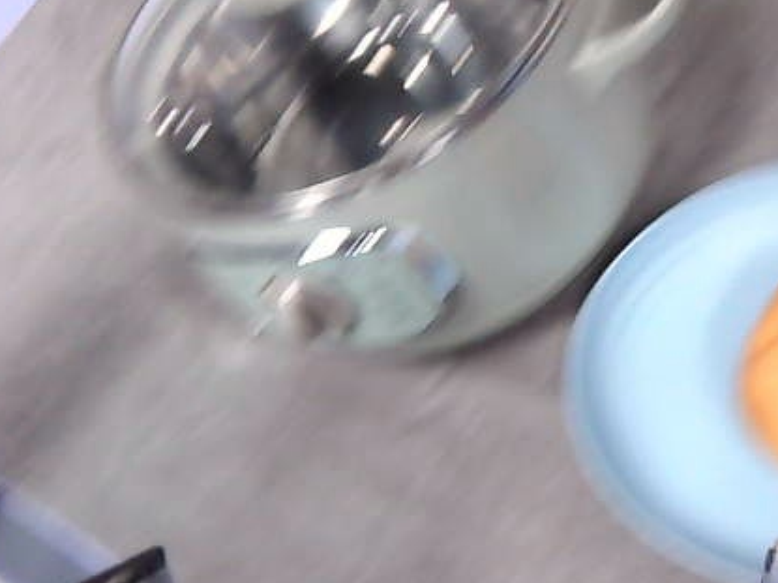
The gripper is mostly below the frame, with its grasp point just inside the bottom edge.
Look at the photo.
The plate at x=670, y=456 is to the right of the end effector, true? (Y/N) Y
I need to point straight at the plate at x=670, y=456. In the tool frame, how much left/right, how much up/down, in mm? 87 mm to the right / 79 mm down.
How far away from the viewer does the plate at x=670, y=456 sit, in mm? Roughly 366 mm.
